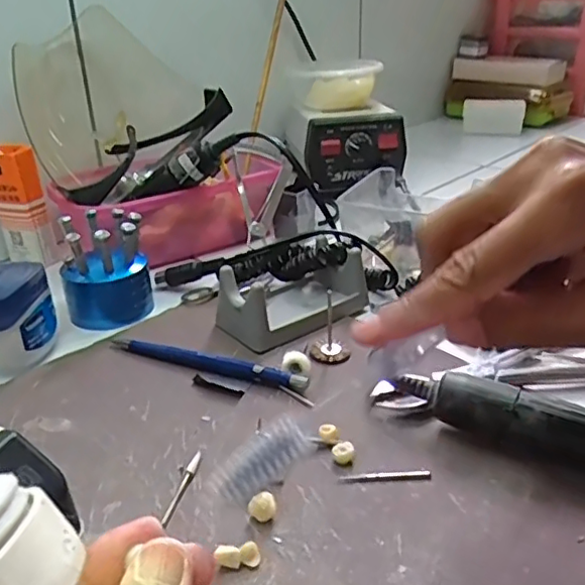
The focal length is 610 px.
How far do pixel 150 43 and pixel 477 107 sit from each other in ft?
1.504

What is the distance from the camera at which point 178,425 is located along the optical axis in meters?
0.321

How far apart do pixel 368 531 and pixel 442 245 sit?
0.402ft

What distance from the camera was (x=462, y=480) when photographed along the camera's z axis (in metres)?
0.281

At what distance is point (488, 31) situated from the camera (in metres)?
1.026

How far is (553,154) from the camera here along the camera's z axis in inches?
8.48

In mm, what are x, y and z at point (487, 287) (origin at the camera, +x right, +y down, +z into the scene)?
(67, -2, 211)

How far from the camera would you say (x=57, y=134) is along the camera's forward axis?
0.489 meters

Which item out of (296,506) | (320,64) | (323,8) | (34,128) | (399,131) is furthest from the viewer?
(323,8)

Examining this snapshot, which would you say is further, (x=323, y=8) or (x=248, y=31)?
(x=323, y=8)

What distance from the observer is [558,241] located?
8.02 inches

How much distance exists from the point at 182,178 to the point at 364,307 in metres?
0.175

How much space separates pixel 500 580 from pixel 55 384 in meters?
0.259

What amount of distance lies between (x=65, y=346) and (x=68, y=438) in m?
0.104

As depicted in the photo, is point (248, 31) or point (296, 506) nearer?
point (296, 506)

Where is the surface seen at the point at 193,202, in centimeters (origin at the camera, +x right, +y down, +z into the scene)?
(-8.1, -7.3, 49.8)

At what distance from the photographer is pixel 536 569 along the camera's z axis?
0.239 meters

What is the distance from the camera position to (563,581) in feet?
0.768

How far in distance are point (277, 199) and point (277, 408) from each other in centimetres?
23.7

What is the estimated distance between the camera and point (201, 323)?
424mm

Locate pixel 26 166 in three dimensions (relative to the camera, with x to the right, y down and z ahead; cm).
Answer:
(-21.0, -9.9, 48.5)

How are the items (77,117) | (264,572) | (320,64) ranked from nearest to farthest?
(264,572), (77,117), (320,64)

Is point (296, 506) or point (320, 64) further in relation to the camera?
point (320, 64)
